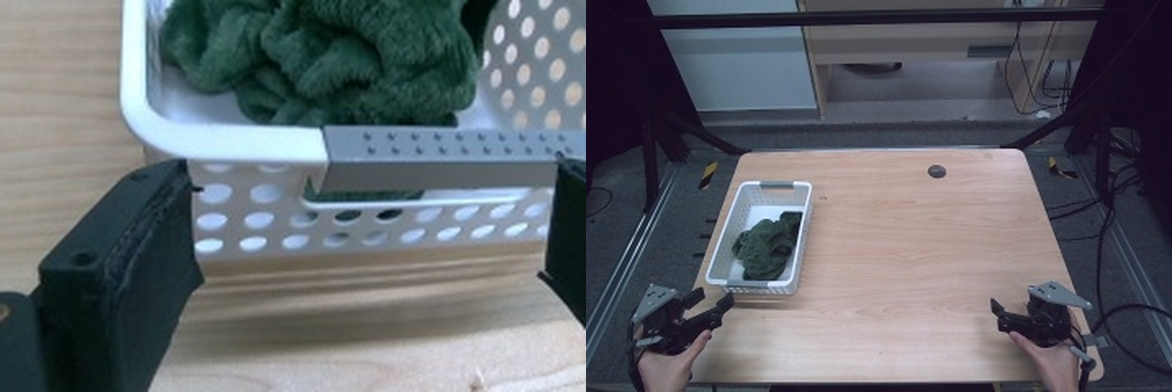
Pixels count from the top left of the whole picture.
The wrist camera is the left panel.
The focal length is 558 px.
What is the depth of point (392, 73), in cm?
16.7
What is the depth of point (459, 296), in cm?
20.4
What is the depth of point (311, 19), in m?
0.190
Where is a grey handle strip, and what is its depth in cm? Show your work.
Pixel: (444, 139)
Edge pixels: (460, 129), (460, 187)
Size in the image = 187 - 129 = 58 px
Physical size ≈ 1.6 cm
Depth = focal length × physical size / size in the image = 558 × 1.6 / 58 = 15.4 cm
